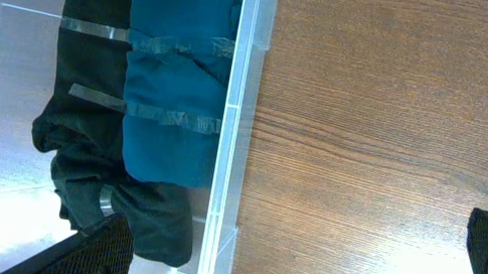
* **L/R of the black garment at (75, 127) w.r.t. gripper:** left
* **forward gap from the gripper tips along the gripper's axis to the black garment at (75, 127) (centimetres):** 22
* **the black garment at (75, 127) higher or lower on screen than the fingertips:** higher
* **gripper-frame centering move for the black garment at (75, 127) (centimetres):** left: 22, down: 8
